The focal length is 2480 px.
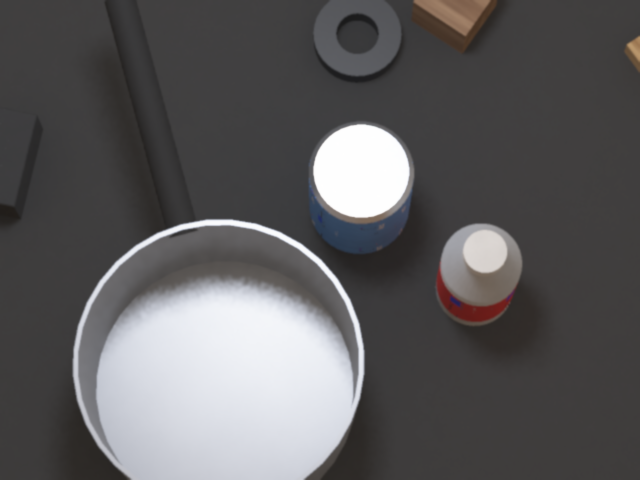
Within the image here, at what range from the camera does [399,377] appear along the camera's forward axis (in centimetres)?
182.1

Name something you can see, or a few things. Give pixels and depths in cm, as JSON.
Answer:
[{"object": "bottle", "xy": [478, 274], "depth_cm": 171.5}, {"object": "pot", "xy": [212, 332], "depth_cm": 182.5}]

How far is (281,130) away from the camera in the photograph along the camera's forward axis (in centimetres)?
186.1

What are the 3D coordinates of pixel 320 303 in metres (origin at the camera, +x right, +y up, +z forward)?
(0.000, -0.047, 1.829)

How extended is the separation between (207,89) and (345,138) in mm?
165

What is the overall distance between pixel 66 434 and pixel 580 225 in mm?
410

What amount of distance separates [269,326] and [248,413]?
0.07m

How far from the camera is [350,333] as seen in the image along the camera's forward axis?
1759 millimetres

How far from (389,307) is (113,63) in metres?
0.28

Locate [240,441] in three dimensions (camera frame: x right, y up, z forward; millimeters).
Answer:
(-58, -147, 1807)

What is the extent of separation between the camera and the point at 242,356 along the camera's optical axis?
1.82m

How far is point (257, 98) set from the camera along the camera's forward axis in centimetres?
186.7

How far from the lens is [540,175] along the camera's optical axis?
1.85 metres

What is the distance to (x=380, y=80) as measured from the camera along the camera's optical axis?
6.134 ft

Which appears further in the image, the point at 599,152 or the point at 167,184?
the point at 599,152

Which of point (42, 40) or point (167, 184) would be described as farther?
point (42, 40)

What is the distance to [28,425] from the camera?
5.952 feet
